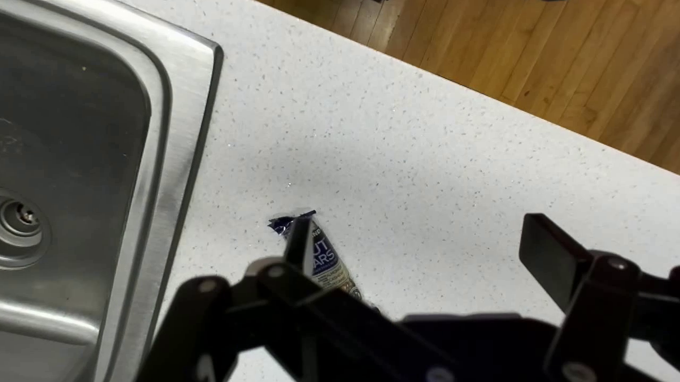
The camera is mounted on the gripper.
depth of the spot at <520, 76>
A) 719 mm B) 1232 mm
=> B
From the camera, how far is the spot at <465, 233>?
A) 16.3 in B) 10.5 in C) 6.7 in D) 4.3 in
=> A
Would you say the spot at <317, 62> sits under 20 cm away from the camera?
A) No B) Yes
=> A
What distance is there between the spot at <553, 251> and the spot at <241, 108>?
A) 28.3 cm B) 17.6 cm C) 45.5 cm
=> A
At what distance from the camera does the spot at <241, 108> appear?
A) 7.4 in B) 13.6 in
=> B
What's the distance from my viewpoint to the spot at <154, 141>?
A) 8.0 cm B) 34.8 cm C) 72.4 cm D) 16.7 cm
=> B
